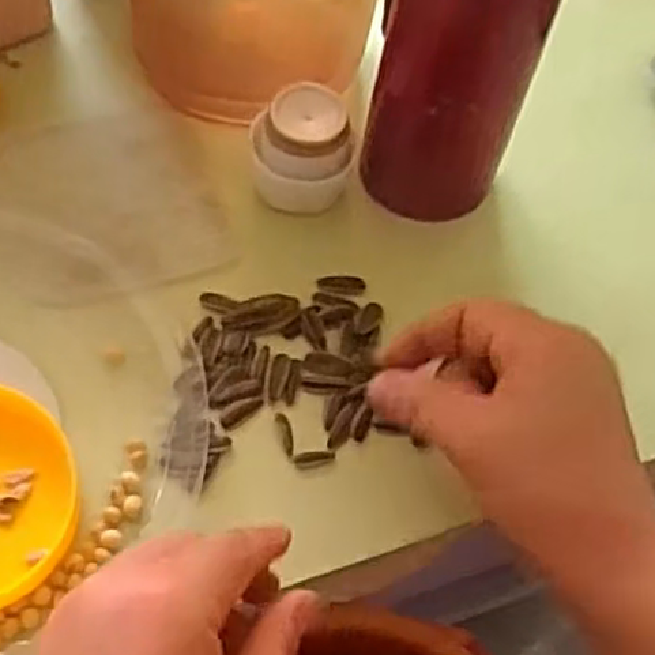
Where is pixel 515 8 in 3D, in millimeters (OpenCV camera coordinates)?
(72, -123, 393)

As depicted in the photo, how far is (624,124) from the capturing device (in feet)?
1.74

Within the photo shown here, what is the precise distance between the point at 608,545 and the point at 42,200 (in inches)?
12.15

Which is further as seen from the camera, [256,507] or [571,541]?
[256,507]

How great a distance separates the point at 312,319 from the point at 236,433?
68 mm

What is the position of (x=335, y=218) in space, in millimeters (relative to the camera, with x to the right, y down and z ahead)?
(3, -54, 487)

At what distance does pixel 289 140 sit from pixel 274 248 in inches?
2.16

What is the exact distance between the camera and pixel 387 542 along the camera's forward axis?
1.293ft

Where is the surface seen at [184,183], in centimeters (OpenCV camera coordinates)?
(-7.4, -7.3, 48.5)

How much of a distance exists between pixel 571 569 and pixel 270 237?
22.8 cm

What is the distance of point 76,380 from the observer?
421 mm

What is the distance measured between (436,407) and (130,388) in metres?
0.14

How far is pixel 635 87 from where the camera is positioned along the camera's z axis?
1.782 ft

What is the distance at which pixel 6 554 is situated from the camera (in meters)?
0.36

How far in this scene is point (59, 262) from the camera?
444 millimetres

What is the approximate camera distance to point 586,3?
0.56m

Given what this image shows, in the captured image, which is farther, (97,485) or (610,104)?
(610,104)

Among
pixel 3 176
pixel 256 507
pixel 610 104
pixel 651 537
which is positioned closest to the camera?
pixel 651 537

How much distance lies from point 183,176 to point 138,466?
0.537 ft

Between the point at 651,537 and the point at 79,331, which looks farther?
the point at 79,331

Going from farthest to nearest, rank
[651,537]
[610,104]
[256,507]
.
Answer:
[610,104] → [256,507] → [651,537]

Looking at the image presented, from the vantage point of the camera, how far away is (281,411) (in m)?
0.42

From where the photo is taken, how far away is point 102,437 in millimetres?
411
